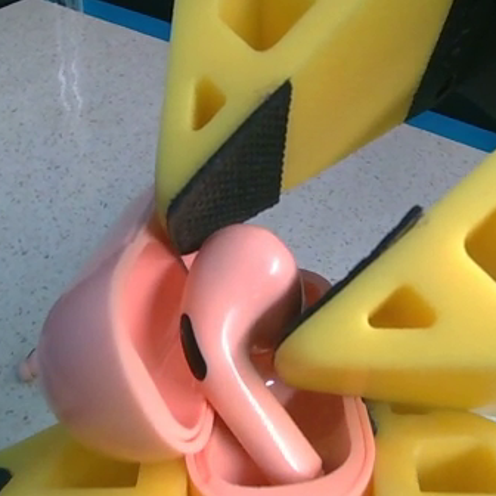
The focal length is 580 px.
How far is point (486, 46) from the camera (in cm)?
11.5
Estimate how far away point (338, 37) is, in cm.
6.6
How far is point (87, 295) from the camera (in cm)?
6.0
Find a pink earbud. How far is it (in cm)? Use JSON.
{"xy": [245, 282], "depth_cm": 6.4}
